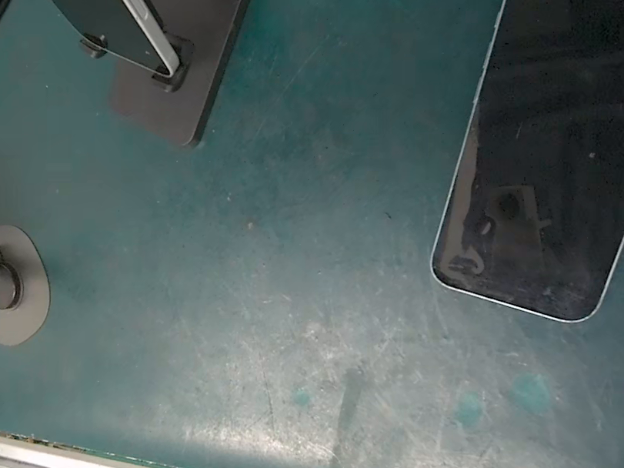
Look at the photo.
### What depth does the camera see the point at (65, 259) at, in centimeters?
34.3 cm

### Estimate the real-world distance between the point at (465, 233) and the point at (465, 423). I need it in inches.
3.4 in

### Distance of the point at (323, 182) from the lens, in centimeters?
28.6 cm

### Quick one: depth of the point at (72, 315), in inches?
13.5 in

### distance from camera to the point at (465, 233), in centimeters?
26.4 cm

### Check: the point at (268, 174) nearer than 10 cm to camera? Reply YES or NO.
NO

